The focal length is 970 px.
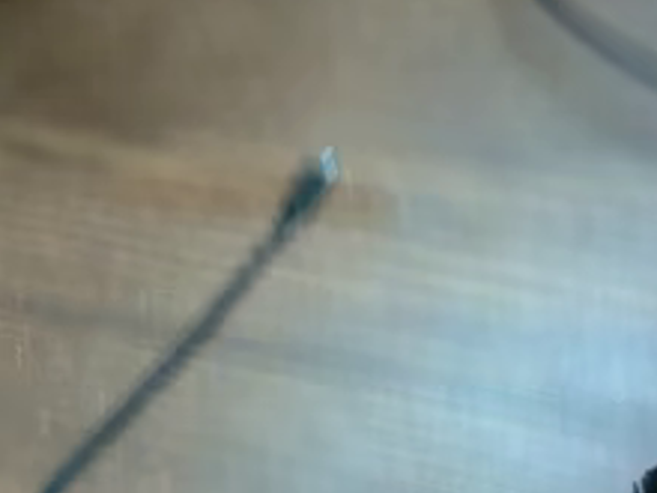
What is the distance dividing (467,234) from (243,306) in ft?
0.282

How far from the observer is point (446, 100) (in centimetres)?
37.2

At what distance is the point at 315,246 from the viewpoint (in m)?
0.369

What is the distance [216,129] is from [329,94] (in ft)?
0.156

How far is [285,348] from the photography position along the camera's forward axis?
36.2cm

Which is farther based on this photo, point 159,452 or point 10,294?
point 10,294

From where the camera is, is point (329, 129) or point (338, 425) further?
point (329, 129)

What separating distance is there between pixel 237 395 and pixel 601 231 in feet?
0.459

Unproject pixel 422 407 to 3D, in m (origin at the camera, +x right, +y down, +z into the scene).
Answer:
(0.030, 0.055, 0.349)

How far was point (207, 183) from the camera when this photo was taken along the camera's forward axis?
383 mm

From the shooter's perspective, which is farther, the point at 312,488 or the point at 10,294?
the point at 10,294

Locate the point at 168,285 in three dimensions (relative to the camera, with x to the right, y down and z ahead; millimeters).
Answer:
(-63, 15, 377)

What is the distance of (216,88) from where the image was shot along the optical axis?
39.2 cm

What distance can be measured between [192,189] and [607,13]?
0.552 ft

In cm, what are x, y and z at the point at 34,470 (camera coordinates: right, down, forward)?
(-11.4, 8.7, 37.0)

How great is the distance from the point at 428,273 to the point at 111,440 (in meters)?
0.133

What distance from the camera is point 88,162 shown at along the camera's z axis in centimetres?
39.5

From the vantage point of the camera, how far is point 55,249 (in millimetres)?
389

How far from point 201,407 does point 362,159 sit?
11.1cm

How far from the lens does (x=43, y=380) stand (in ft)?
1.238

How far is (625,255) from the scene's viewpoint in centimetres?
34.8
